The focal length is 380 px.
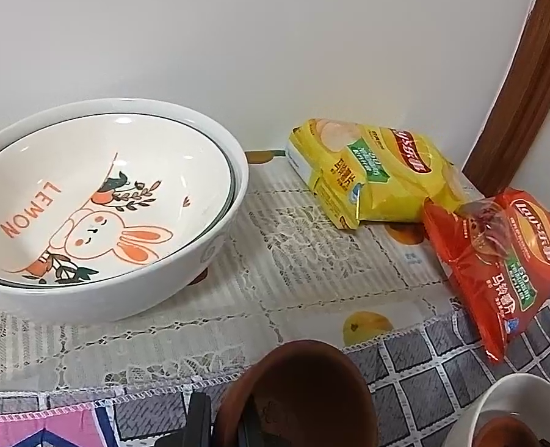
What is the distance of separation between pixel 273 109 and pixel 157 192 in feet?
0.492

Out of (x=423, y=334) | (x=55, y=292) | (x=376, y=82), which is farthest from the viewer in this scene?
(x=376, y=82)

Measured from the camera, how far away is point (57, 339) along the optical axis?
0.185 metres

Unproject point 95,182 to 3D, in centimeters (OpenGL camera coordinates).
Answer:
(-13.7, 3.7, -27.0)

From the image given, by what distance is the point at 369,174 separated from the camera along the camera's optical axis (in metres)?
0.285

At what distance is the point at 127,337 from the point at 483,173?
1.802 ft

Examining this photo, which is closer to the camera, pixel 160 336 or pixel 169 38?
pixel 160 336

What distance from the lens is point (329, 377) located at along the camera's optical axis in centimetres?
13.0

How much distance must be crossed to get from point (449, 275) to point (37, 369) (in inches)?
11.31

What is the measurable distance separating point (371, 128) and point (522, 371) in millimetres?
246

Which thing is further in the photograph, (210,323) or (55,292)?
(210,323)

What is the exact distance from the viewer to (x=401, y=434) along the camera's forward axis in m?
0.184

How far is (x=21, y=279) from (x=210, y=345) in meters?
0.120

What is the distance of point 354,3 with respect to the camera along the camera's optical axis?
0.314 m

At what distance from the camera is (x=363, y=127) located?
0.331 metres

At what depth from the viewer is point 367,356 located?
0.212 meters

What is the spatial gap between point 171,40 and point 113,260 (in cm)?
18.5

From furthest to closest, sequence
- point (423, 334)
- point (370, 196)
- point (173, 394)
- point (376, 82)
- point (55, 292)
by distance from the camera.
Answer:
point (376, 82) → point (370, 196) → point (423, 334) → point (173, 394) → point (55, 292)

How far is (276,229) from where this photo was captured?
28.9 cm

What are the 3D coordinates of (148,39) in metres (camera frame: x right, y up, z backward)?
(-0.093, 0.153, -0.267)

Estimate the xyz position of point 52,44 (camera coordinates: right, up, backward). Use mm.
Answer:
(-159, 150, -230)

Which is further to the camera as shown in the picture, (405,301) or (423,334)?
(405,301)

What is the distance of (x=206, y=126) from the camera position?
262 millimetres
